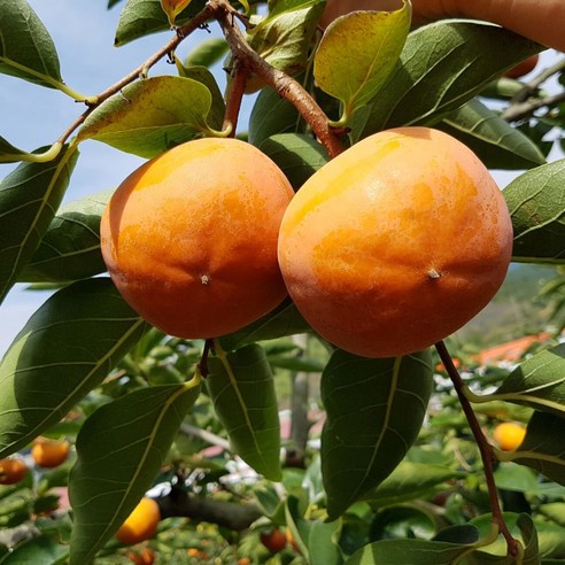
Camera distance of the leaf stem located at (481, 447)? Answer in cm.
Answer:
51cm.
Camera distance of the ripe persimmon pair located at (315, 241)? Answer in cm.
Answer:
38cm.
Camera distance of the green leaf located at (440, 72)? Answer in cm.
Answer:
47cm.
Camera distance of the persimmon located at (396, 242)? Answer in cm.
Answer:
38cm.
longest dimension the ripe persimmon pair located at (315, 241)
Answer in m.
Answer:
0.15m.
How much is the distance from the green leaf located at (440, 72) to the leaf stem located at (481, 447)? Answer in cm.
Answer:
17cm.
